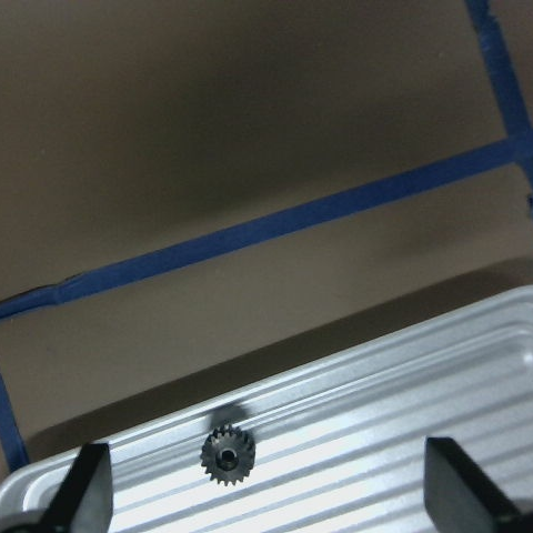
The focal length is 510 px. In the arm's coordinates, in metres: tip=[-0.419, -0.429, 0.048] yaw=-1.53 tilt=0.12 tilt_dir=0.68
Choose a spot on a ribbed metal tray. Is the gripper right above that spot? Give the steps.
Ribbed metal tray: pixel (491, 333)
Where the gripper would land: (265, 411)
Gap right in the image: about 0.089 m
Gap up in the image: about 0.031 m
Image right, in the arm's axes = (cos(yaw), sin(yaw)) = (cos(-1.53), sin(-1.53)) = (0.041, -0.999)
Image up, in the arm's axes = (-sin(yaw), cos(yaw)) = (0.999, 0.041)
Move = gap right * image right + gap up * image up = 0.089 * (0.041, -0.999) + 0.031 * (0.999, 0.041) = (0.035, -0.088) m
Target = tip + move = (-0.419, -0.429) + (0.035, -0.088) = (-0.384, -0.517) m
Length of the move = sqrt(0.035^2 + (-0.088)^2) = 0.095 m
Lined up (within 0.02 m)? 0.095 >= 0.02, so no
